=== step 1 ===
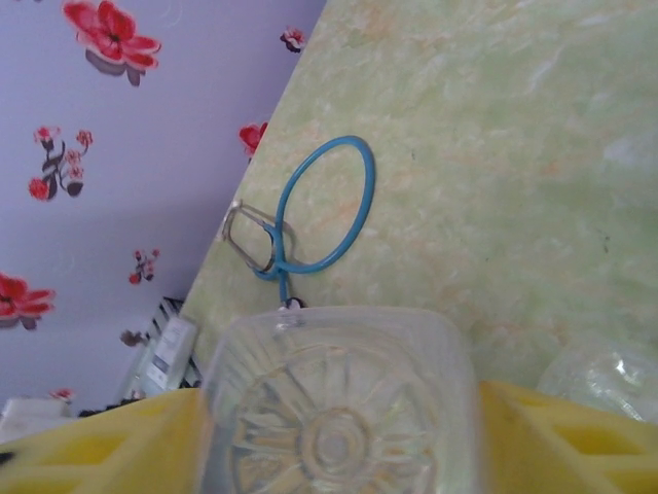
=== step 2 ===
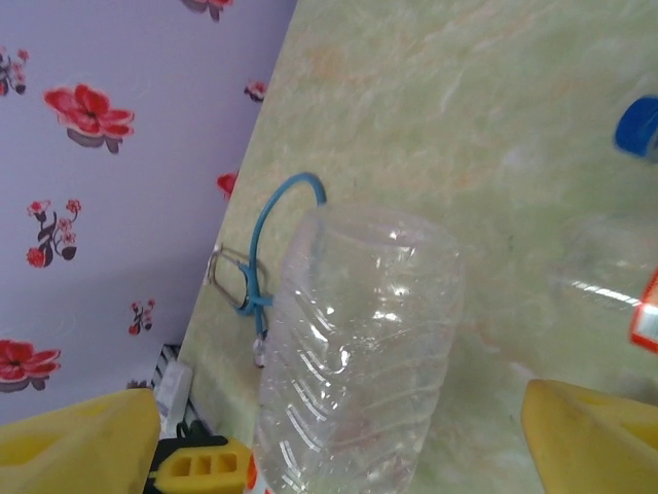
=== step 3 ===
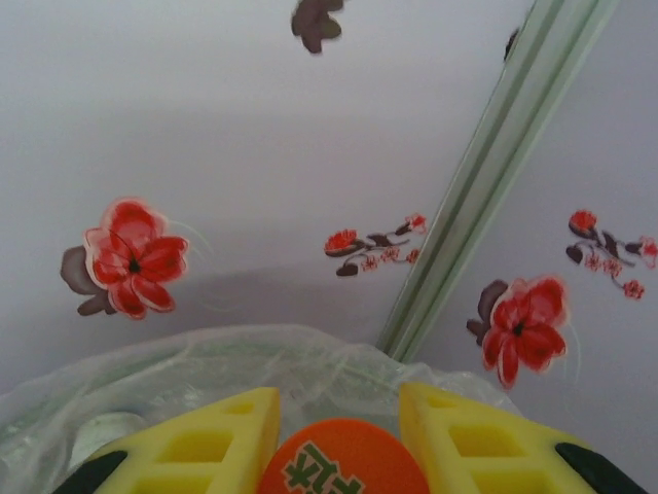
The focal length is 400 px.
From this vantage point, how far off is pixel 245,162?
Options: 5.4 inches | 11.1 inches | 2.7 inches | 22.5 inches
11.1 inches
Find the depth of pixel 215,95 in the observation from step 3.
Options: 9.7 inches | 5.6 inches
9.7 inches
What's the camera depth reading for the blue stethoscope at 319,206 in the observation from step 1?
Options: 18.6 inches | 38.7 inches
18.6 inches
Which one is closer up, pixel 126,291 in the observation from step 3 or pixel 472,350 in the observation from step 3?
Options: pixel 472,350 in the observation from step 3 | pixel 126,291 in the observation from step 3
pixel 126,291 in the observation from step 3
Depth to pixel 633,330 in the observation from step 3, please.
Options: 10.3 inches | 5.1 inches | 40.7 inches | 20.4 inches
10.3 inches
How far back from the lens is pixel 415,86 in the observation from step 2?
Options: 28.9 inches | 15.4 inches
15.4 inches
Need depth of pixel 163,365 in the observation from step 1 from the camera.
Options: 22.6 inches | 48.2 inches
22.6 inches
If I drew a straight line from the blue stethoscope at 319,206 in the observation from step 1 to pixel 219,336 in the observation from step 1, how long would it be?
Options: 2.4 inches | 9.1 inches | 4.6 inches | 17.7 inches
9.1 inches
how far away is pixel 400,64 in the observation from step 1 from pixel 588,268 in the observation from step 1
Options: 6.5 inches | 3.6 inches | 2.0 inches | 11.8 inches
11.8 inches
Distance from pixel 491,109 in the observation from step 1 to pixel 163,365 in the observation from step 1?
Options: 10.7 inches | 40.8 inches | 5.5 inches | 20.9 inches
20.9 inches
